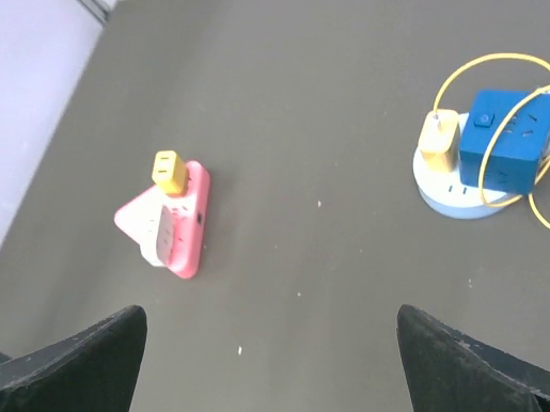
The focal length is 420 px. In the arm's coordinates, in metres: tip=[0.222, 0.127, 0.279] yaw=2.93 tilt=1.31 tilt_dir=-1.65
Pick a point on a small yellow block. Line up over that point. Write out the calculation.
Small yellow block: at (169, 175)
Going straight down, the gripper lands at: (403, 387)
Offset right in the image ~ -0.229 m
Offset up in the image ~ 0.239 m
Image right, in the arm's axes = (cos(yaw), sin(yaw)) = (cos(2.93), sin(2.93)) = (-0.978, 0.210)
Image up, in the arm's axes = (-sin(yaw), cos(yaw)) = (-0.210, -0.978)
Move = offset right * image right + offset up * image up = -0.229 * (-0.978, 0.210) + 0.239 * (-0.210, -0.978) = (0.174, -0.282) m
Target = tip + move = (0.222, 0.127) + (0.174, -0.282) = (0.396, -0.155) m
Length of the move = sqrt(0.174**2 + (-0.282)**2) = 0.331 m
Already lined up (within 0.02 m)? 0.331 >= 0.02, so no
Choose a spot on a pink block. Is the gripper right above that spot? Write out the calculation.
Pink block: at (188, 209)
Going straight down, the gripper lands at: (403, 387)
Offset right in the image ~ -0.232 m
Offset up in the image ~ 0.217 m
Image right, in the arm's axes = (cos(yaw), sin(yaw)) = (cos(2.93), sin(2.93)) = (-0.978, 0.210)
Image up, in the arm's axes = (-sin(yaw), cos(yaw)) = (-0.210, -0.978)
Move = offset right * image right + offset up * image up = -0.232 * (-0.978, 0.210) + 0.217 * (-0.210, -0.978) = (0.181, -0.261) m
Target = tip + move = (0.222, 0.127) + (0.181, -0.261) = (0.403, -0.134) m
Length of the move = sqrt(0.181**2 + (-0.261)**2) = 0.318 m
Lined up (within 0.02 m)? 0.318 >= 0.02, so no
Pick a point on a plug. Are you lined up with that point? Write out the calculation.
Plug: at (439, 136)
Going straight down, the gripper lands at: (403, 387)
Offset right in the image ~ 0.066 m
Offset up in the image ~ 0.199 m
Image right, in the arm's axes = (cos(yaw), sin(yaw)) = (cos(2.93), sin(2.93)) = (-0.978, 0.210)
Image up, in the arm's axes = (-sin(yaw), cos(yaw)) = (-0.210, -0.978)
Move = offset right * image right + offset up * image up = 0.066 * (-0.978, 0.210) + 0.199 * (-0.210, -0.978) = (-0.106, -0.181) m
Target = tip + move = (0.222, 0.127) + (-0.106, -0.181) = (0.116, -0.054) m
Length of the move = sqrt((-0.106)**2 + (-0.181)**2) = 0.210 m
Lined up (within 0.02 m)? 0.210 >= 0.02, so no
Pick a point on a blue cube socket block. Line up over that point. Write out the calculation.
Blue cube socket block: at (515, 156)
Going straight down, the gripper lands at: (403, 387)
Offset right in the image ~ 0.116 m
Offset up in the image ~ 0.153 m
Image right, in the arm's axes = (cos(yaw), sin(yaw)) = (cos(2.93), sin(2.93)) = (-0.978, 0.210)
Image up, in the arm's axes = (-sin(yaw), cos(yaw)) = (-0.210, -0.978)
Move = offset right * image right + offset up * image up = 0.116 * (-0.978, 0.210) + 0.153 * (-0.210, -0.978) = (-0.146, -0.125) m
Target = tip + move = (0.222, 0.127) + (-0.146, -0.125) = (0.076, 0.002) m
Length of the move = sqrt((-0.146)**2 + (-0.125)**2) = 0.192 m
Already lined up (within 0.02 m)? 0.192 >= 0.02, so no
